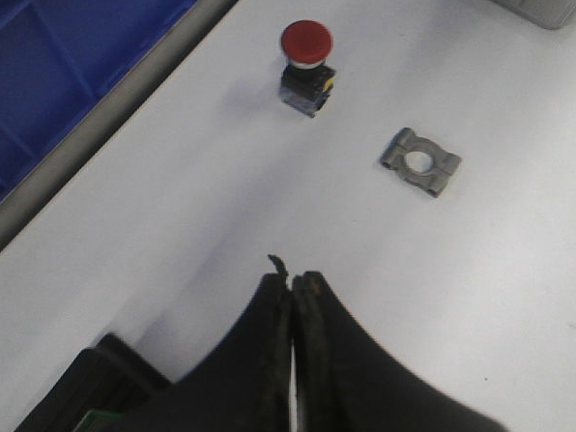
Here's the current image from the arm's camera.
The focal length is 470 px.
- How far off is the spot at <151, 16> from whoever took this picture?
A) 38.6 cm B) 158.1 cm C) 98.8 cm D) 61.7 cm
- A) 38.6 cm
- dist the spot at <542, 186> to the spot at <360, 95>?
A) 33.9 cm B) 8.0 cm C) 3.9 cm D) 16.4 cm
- D) 16.4 cm
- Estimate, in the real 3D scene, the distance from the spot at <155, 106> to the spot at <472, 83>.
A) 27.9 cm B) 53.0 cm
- A) 27.9 cm
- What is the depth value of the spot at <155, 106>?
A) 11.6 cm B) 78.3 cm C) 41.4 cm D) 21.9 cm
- C) 41.4 cm
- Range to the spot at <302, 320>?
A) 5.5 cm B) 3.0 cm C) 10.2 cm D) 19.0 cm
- C) 10.2 cm
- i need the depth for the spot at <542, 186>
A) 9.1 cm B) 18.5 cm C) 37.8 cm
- C) 37.8 cm
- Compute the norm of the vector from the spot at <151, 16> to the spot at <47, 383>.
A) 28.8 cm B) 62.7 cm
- A) 28.8 cm
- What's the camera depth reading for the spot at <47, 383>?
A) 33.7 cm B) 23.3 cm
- A) 33.7 cm
